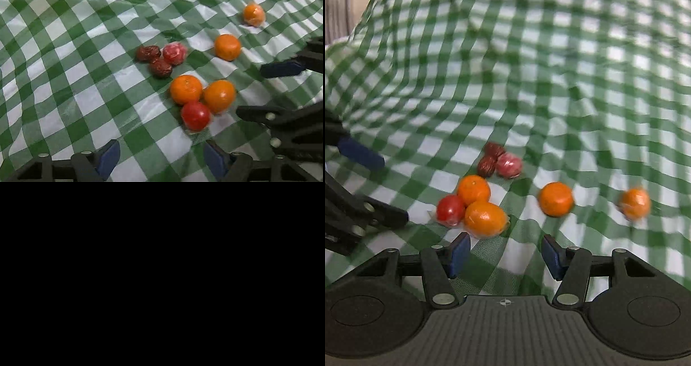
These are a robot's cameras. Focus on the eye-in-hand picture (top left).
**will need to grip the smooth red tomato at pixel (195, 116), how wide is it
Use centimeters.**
Best guess: 3.1 cm.

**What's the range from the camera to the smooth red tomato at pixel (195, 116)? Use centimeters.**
Around 19.9 cm.

